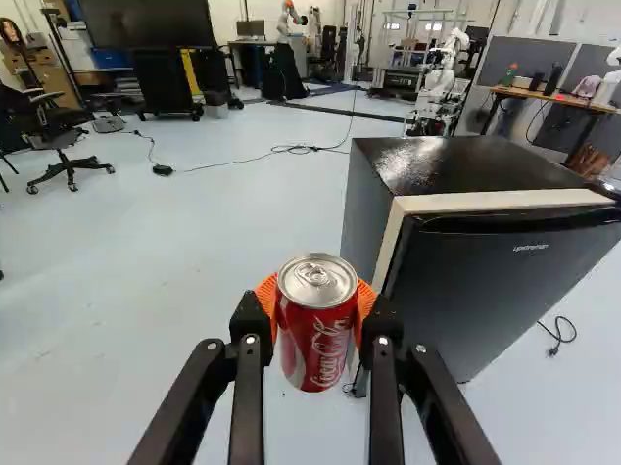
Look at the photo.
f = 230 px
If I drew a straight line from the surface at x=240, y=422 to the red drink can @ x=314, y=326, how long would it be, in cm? 7.4 cm
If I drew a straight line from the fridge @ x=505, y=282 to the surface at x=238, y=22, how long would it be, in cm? 782.6 cm
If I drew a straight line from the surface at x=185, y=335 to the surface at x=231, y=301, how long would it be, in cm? 23.9 cm
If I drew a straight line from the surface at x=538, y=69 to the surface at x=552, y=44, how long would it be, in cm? 23.5 cm
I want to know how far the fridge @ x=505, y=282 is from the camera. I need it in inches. Depth: 18.2 in.
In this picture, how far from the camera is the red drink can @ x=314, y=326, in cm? The camera is 15.3 cm from the red drink can @ x=314, y=326.
